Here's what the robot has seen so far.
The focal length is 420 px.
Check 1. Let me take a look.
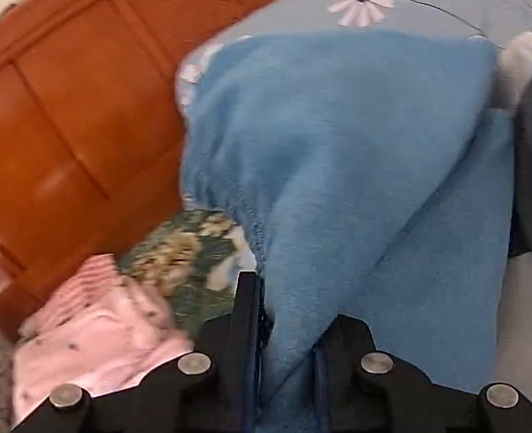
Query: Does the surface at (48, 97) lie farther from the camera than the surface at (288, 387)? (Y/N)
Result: Y.
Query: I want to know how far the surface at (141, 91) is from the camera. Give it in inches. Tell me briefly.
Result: About 32.5 in.
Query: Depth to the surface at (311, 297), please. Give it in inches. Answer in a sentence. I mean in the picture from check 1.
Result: The camera is 3.7 in from the surface at (311, 297).
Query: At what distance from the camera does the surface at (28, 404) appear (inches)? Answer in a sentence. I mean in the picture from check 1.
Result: The surface at (28, 404) sits about 18.1 in away.
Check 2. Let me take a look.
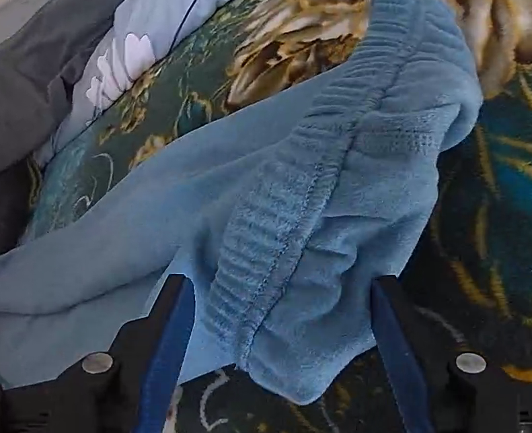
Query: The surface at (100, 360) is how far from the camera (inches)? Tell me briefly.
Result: Roughly 3.1 in.
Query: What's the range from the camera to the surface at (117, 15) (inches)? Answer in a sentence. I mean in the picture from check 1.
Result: I'd say 31.1 in.
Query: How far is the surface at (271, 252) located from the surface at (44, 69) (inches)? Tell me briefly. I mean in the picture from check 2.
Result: approx 19.0 in
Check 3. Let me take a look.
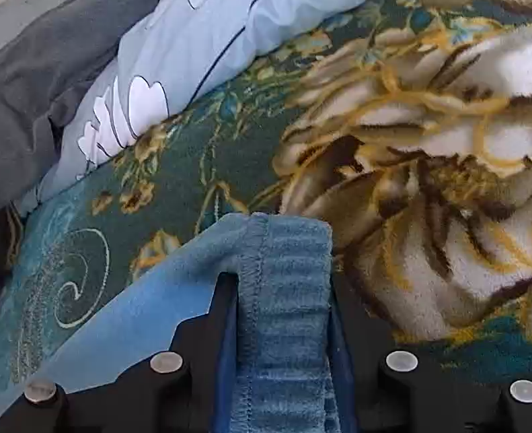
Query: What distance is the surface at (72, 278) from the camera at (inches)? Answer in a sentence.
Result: I'd estimate 12.0 in.
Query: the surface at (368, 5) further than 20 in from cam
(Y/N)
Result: N.
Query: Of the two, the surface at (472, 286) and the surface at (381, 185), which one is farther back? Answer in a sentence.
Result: That's the surface at (381, 185).
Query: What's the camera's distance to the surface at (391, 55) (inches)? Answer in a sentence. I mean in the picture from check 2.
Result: The depth is 5.6 in.
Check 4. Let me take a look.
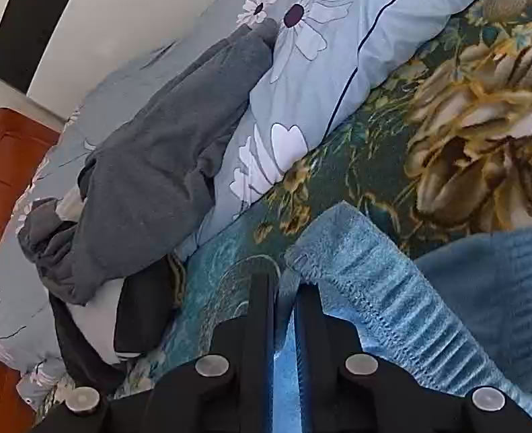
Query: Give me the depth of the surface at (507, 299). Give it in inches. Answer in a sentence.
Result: It's roughly 6.7 in from the lens.
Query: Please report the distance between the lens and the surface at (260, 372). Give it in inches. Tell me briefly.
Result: Approximately 3.2 in.
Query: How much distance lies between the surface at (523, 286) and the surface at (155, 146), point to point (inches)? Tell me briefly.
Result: Straight line: 18.6 in.
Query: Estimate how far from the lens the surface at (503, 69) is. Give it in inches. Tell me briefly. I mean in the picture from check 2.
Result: 6.2 in from the camera.
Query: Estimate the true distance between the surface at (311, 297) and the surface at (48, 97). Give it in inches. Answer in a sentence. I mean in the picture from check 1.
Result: That's roughly 33.4 in.
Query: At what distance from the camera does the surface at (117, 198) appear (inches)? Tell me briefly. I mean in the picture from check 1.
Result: 34.0 in or so.
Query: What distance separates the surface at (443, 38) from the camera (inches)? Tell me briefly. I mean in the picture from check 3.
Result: Estimated at 7.9 in.
